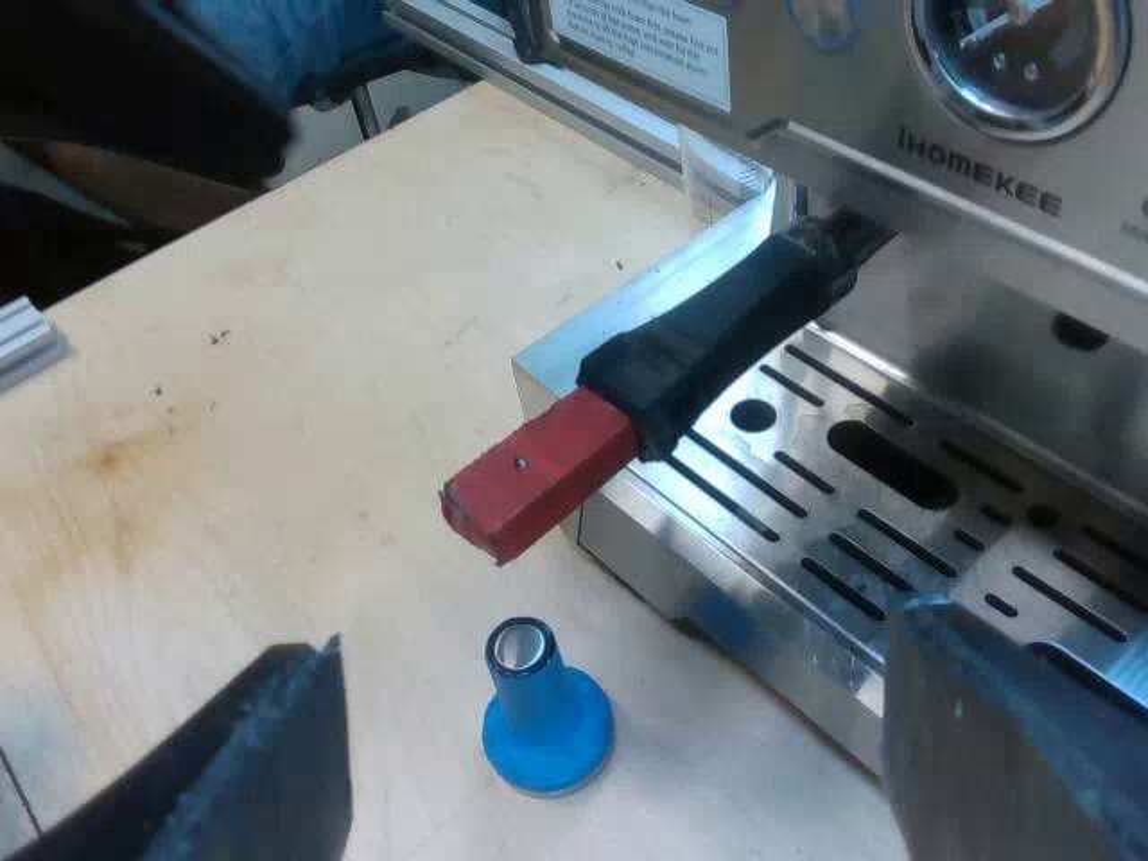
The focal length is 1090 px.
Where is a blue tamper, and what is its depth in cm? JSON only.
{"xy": [539, 713], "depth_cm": 39.1}
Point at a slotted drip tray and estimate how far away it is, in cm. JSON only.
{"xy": [861, 521], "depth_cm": 41.2}
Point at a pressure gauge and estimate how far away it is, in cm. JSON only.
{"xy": [1023, 54], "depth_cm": 20.8}
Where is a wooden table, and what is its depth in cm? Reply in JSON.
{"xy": [269, 413], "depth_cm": 57.0}
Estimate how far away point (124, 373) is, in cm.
60.5
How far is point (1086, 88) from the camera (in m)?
0.20
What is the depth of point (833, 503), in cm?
41.8
